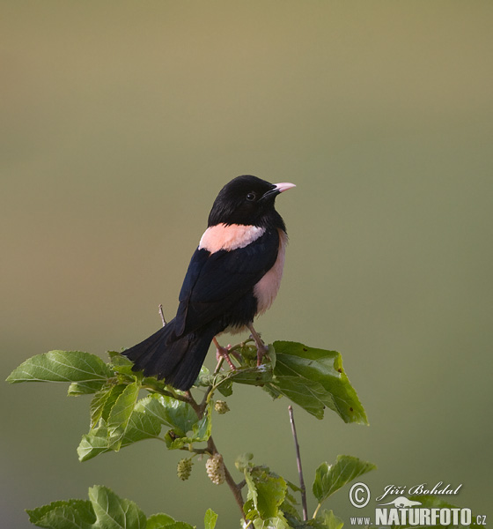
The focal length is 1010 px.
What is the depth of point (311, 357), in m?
0.73
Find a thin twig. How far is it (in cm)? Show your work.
Pixel: (298, 466)
Edges: (290, 406), (306, 519)
Apparent span = √((306 - 290)² + (519 - 406)²) = 114 px
Actual span ≈ 8.1 cm
Depth = focal length · actual span / apparent span = 1010 · 8.1 / 114 = 71.8 cm
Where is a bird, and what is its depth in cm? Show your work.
Pixel: (221, 282)
Edges: (166, 383), (277, 183)
Apparent span = √((277 - 166)² + (383 - 183)²) = 229 px
Actual span ≈ 19.5 cm
Depth = focal length · actual span / apparent span = 1010 · 19.5 / 229 = 86.0 cm
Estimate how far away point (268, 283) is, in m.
0.89
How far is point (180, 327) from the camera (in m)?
0.81
